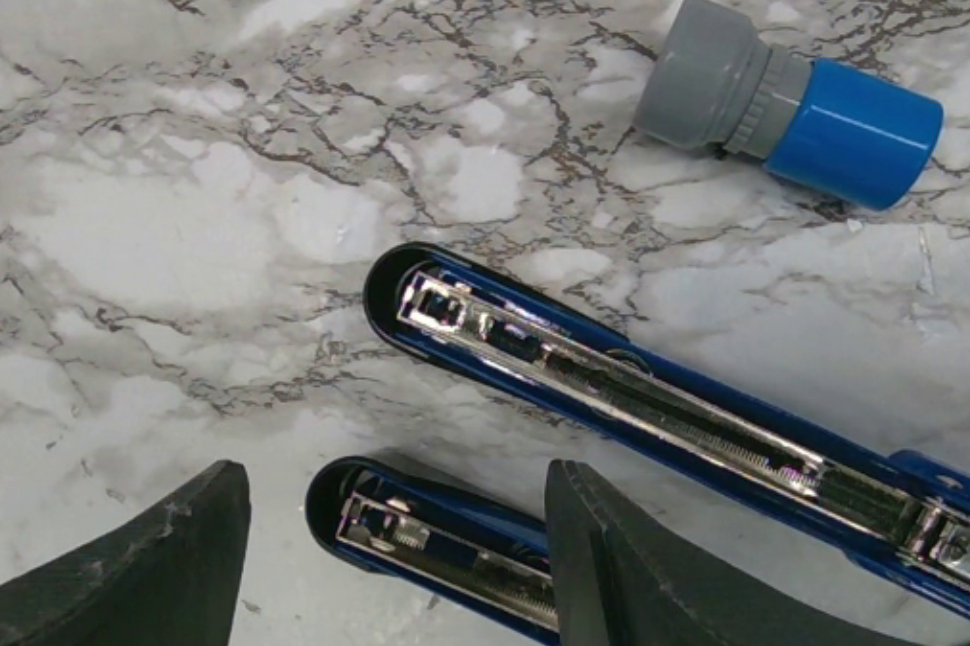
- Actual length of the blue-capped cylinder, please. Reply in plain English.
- In the real world, the longest dimension of the blue-capped cylinder is about 6.3 centimeters.
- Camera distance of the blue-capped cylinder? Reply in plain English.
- The blue-capped cylinder has a depth from the camera of 18.6 centimeters.
